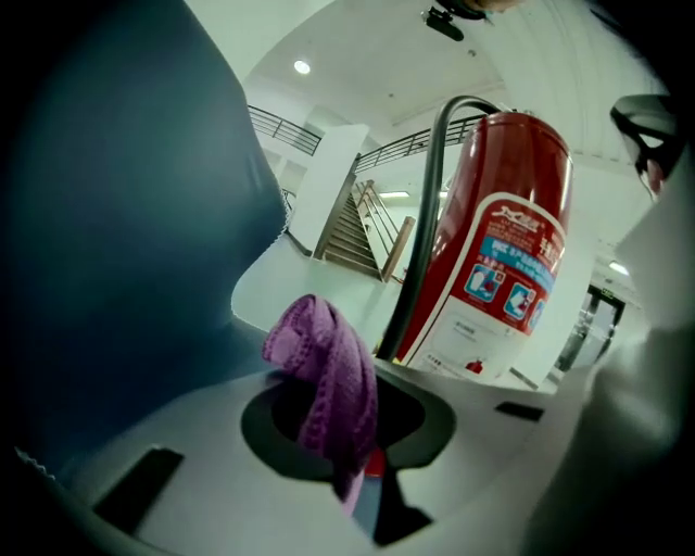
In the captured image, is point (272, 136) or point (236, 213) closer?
point (236, 213)

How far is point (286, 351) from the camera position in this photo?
0.078 m

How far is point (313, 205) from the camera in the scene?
251.3 centimetres

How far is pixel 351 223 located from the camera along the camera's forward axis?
3319 mm

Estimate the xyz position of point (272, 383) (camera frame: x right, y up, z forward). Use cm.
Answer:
(-3.7, -5.3, 7.0)

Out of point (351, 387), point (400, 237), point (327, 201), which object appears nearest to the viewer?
point (351, 387)

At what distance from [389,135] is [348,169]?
4271 millimetres

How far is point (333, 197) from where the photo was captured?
200.4 centimetres

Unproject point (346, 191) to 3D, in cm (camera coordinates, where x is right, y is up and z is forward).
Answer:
(2.0, 113.4, 197.4)

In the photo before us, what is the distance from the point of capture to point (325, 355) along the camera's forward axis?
7.6 centimetres

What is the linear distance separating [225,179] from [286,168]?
5.447m

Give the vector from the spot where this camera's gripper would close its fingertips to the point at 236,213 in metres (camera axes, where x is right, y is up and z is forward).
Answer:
(-0.163, 0.147, 0.089)

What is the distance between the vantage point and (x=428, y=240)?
4.68 inches

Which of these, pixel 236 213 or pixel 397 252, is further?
pixel 397 252

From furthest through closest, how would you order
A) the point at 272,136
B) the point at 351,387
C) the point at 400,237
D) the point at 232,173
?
the point at 272,136 → the point at 400,237 → the point at 232,173 → the point at 351,387

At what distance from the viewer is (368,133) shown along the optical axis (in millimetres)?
4279

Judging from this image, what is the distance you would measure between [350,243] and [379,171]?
2400 millimetres

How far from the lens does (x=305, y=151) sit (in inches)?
164.50

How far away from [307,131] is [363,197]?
9.286ft

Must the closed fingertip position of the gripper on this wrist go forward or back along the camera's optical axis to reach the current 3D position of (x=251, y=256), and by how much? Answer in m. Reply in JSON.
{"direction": "forward", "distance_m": 0.157}

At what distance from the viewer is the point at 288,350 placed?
78 mm

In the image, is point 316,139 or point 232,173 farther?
point 316,139

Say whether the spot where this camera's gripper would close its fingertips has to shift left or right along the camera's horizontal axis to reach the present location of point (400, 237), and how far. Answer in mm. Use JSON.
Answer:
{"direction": "right", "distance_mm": 930}

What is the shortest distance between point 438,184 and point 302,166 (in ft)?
18.306

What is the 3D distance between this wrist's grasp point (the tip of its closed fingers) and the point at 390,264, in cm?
278.1

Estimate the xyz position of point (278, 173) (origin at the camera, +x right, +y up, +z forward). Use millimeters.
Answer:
(-2001, 3181, 4219)

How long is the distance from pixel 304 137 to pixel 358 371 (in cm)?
600.5
